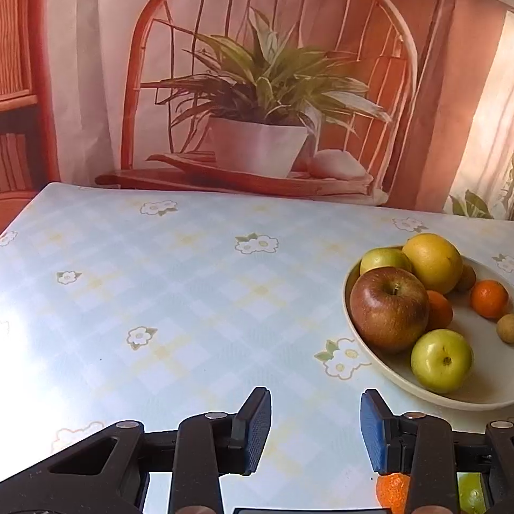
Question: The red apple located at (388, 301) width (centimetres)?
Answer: 6 cm.

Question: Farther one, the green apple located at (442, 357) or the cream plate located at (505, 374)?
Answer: The cream plate.

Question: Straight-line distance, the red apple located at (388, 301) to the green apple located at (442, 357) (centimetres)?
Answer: 5 cm.

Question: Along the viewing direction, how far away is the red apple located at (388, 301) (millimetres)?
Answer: 265 mm.

